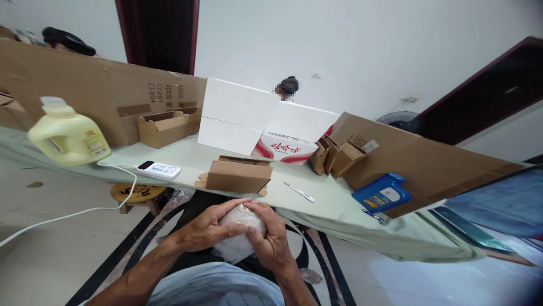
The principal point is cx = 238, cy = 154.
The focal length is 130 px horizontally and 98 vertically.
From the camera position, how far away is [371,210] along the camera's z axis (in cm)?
62.7

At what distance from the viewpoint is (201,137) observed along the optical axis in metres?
0.790

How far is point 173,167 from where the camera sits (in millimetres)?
564

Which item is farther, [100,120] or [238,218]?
[100,120]

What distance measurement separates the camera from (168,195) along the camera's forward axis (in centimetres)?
94.9

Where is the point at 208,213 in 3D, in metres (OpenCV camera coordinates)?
(-0.051, 0.135, 0.231)

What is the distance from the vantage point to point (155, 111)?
0.680m

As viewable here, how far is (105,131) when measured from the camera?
1.770 ft

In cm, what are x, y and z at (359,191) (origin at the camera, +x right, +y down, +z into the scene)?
(62.9, 25.5, 69.0)

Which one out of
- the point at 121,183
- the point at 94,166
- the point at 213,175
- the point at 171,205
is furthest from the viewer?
the point at 171,205

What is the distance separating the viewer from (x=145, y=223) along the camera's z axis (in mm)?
792

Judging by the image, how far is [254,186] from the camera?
1.630ft

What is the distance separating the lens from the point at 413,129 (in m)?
1.668

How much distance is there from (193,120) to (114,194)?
26.25 inches

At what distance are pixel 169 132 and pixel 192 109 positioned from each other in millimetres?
313

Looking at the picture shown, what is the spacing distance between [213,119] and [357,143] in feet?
2.927

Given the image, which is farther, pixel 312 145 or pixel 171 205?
pixel 171 205

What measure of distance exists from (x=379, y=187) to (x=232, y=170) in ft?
2.283

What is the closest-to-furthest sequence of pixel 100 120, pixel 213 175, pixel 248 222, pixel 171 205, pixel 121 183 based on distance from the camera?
pixel 248 222
pixel 213 175
pixel 100 120
pixel 121 183
pixel 171 205

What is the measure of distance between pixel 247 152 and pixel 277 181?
278mm

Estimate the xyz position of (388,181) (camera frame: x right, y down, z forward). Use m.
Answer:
(0.652, 0.157, 0.576)

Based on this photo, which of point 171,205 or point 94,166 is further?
point 171,205

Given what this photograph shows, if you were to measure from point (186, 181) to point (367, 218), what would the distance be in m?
0.851
